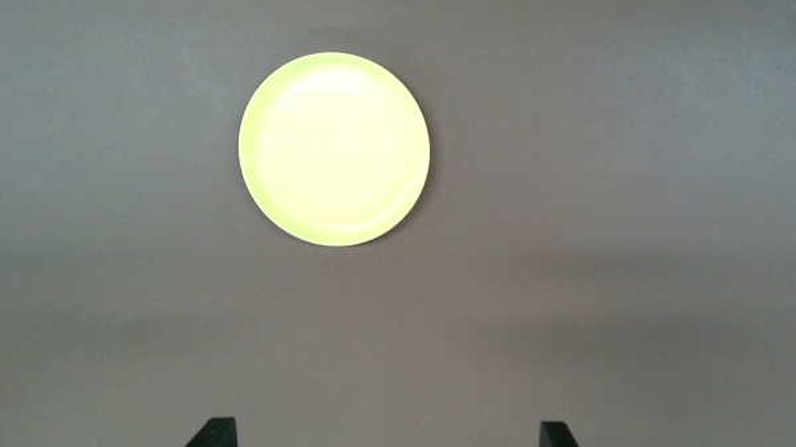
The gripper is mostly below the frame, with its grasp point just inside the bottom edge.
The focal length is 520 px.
From this vantage point, how far off is the yellow plate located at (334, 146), in cm?
Answer:
Around 50.8 centimeters
In the gripper's frame, what's the up/down move from the current aim to the yellow plate, in cm?
Answer:
11.9 centimeters up
Can you see if the yellow plate is left of the fingertips?
Answer:
Yep
